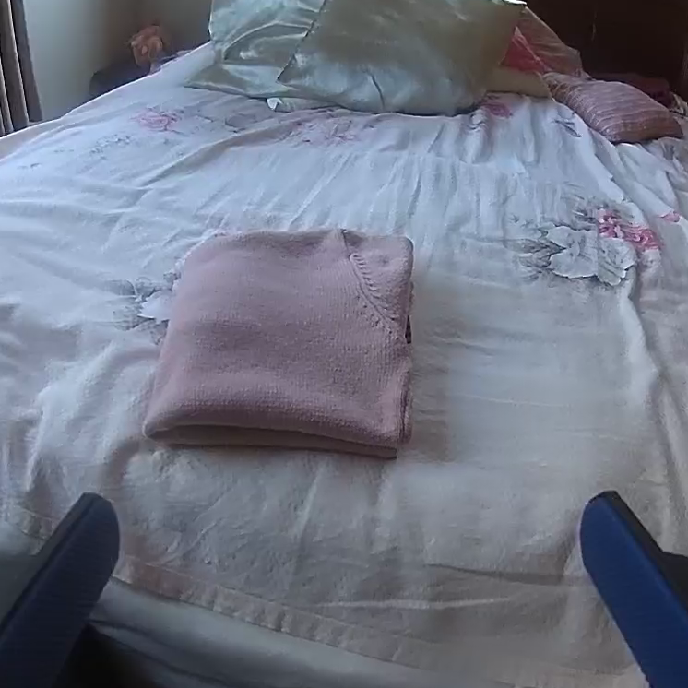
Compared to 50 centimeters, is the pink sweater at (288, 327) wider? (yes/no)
no
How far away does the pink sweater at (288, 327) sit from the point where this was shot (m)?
Depth: 0.482 meters.
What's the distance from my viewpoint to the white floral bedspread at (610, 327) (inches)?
That's 23.1 inches.
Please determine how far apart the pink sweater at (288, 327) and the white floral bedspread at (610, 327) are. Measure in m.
Looks like 0.360 meters.
